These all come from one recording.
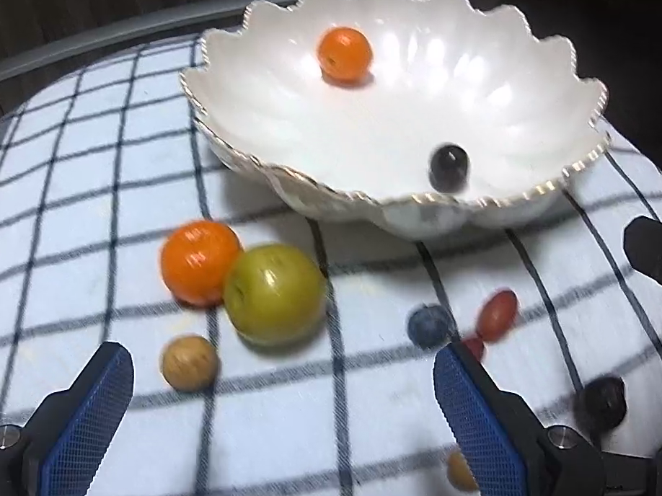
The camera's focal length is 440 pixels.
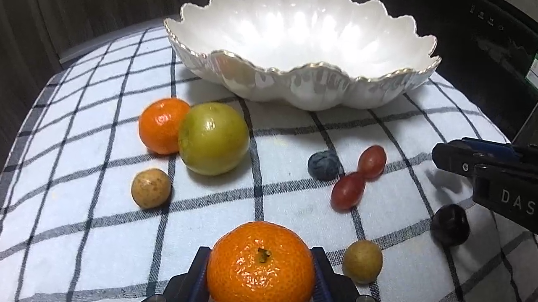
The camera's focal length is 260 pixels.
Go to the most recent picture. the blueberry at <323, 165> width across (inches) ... 0.9
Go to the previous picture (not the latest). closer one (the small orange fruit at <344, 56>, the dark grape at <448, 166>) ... dark grape
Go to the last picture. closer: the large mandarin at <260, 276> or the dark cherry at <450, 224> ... large mandarin
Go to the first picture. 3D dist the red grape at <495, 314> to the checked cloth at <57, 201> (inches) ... 11.6
